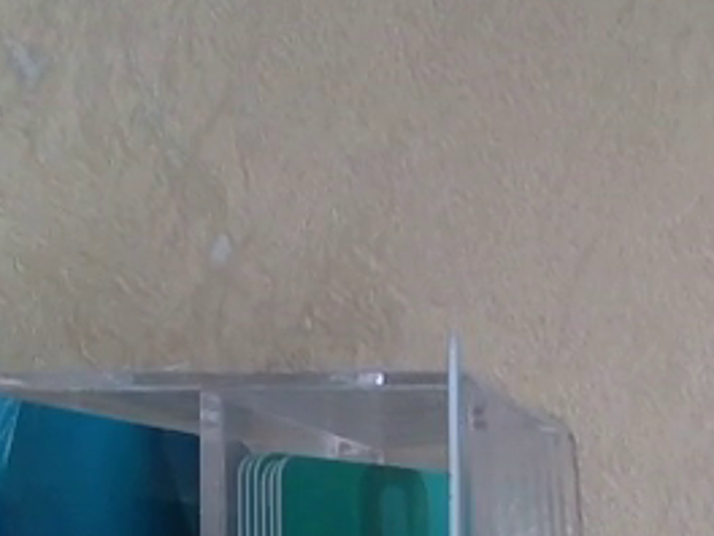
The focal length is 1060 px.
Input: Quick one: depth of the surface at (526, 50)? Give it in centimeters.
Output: I'd estimate 19.9 centimeters.
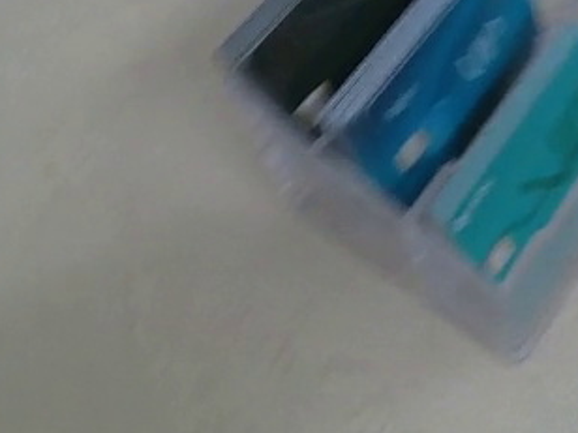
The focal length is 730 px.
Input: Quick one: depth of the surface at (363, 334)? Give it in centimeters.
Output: I'd estimate 24.9 centimeters.
